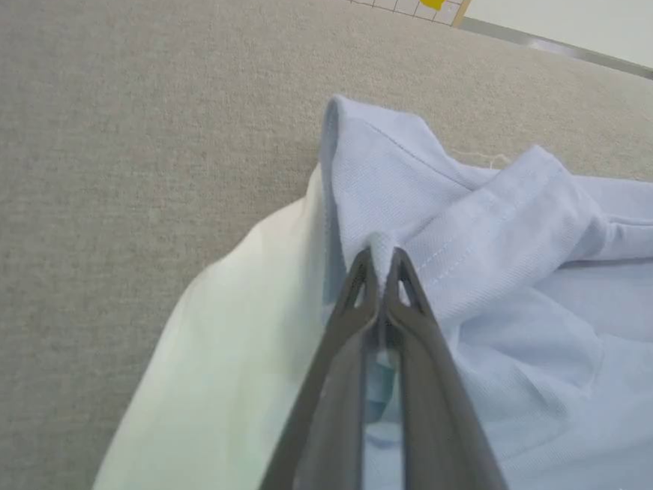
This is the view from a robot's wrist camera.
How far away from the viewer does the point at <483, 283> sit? 5 in
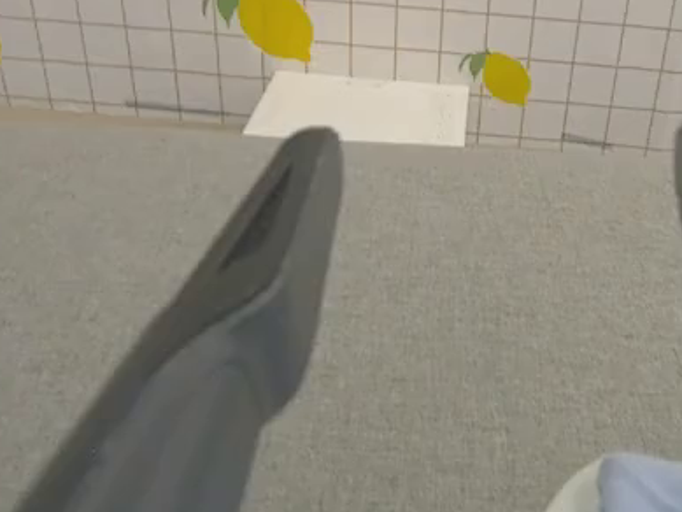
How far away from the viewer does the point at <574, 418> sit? 11 in
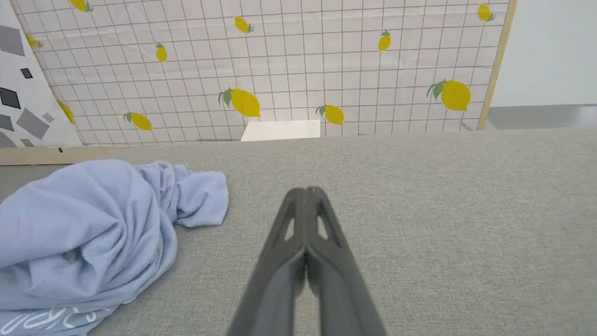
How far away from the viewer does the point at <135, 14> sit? 32 in
